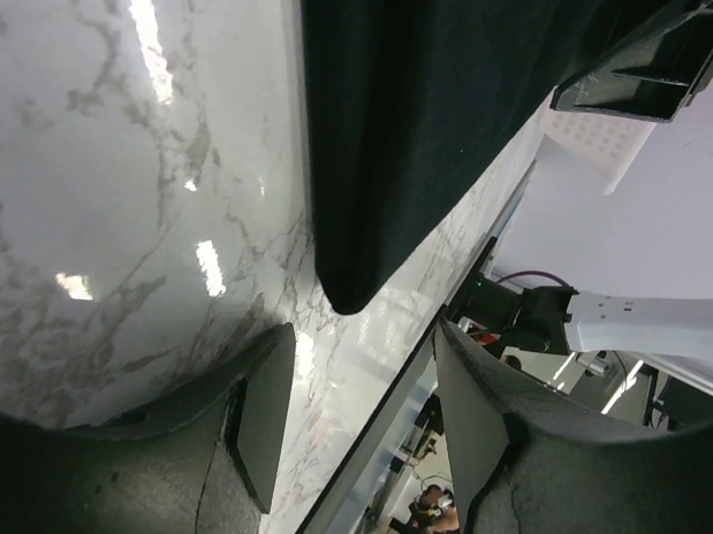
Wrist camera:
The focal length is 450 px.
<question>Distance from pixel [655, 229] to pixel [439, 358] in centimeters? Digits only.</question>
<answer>77.1</answer>
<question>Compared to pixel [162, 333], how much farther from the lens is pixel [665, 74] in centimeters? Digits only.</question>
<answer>16.7</answer>
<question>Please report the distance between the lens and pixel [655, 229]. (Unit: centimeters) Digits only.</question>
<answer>73.6</answer>
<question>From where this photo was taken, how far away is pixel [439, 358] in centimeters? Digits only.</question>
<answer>13.6</answer>
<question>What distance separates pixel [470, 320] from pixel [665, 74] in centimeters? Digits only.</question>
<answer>41.0</answer>
